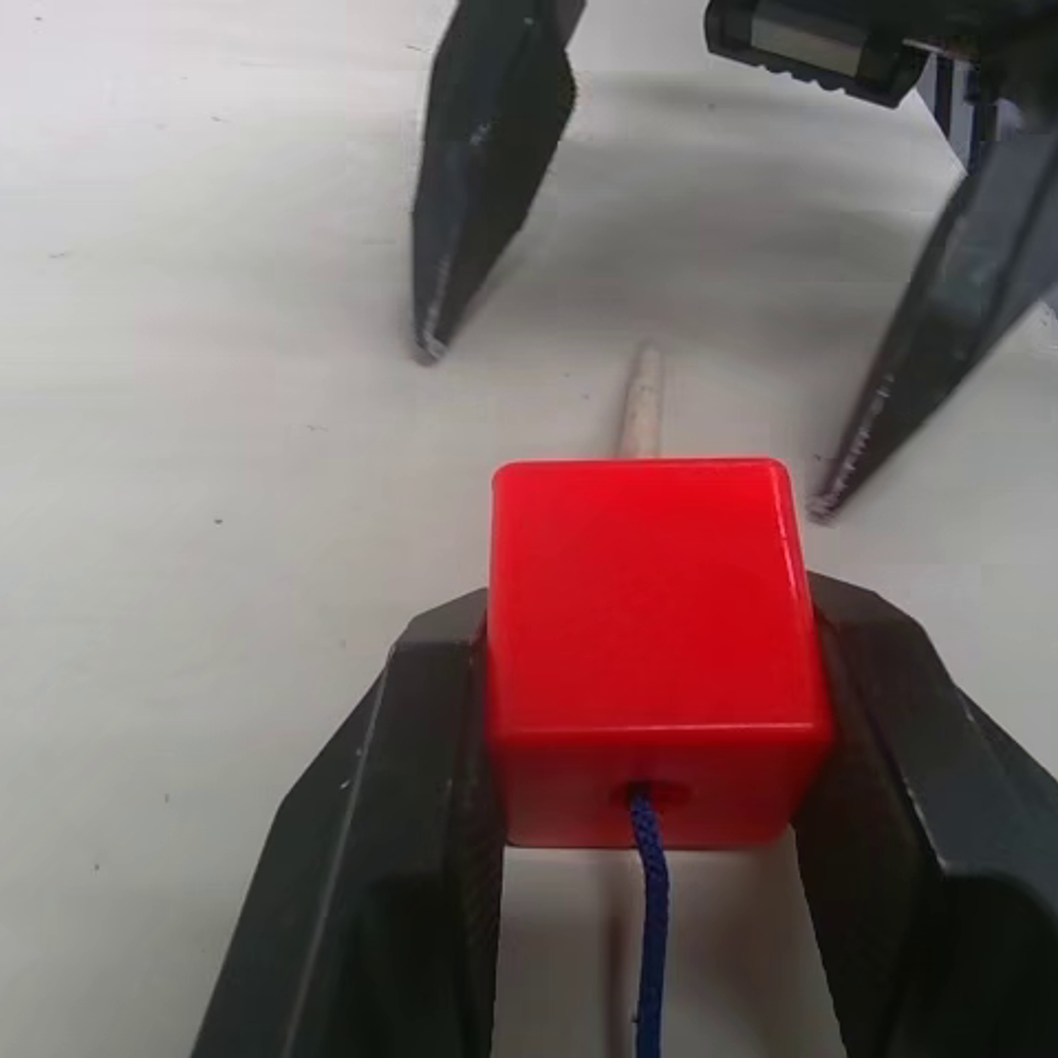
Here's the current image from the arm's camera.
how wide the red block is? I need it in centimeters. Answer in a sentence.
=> The span of the red block from edge to edge is 2.9 centimeters.
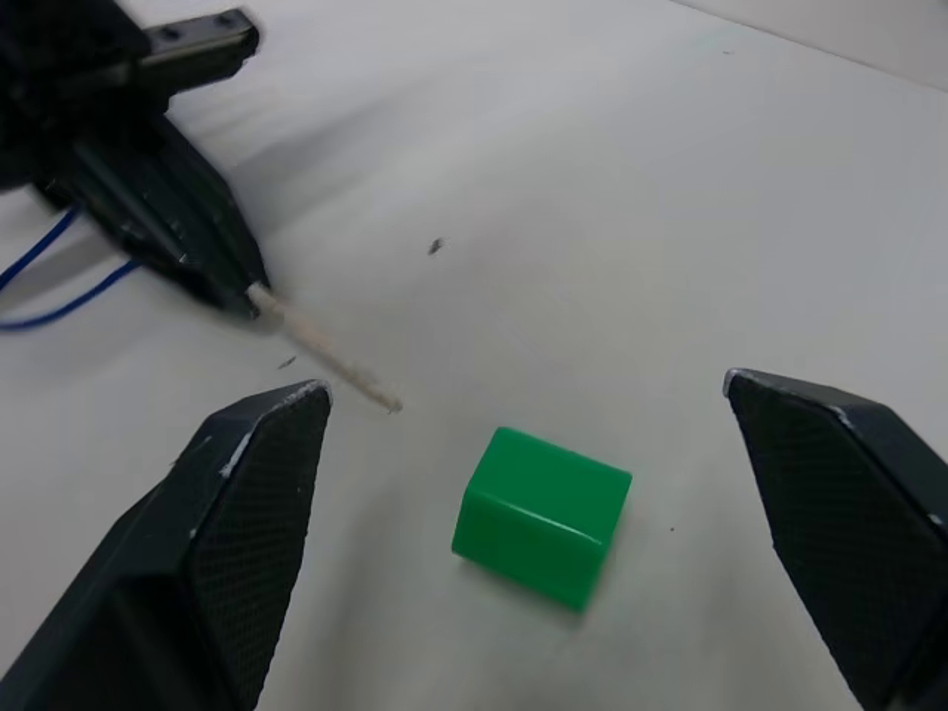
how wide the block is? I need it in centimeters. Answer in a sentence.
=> The span of the block from edge to edge is 2.9 centimeters.
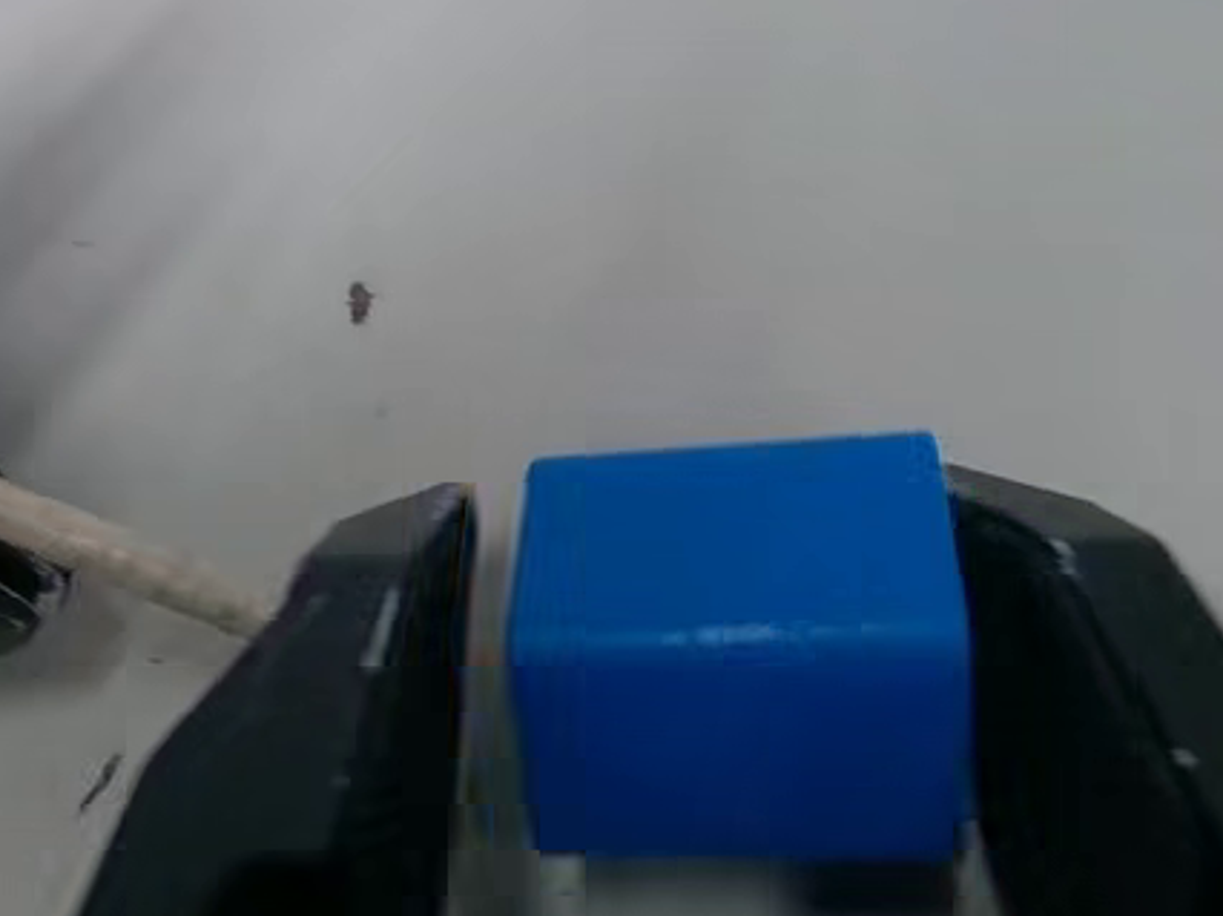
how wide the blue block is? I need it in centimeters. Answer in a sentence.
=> The span of the blue block from edge to edge is 3.1 centimeters.
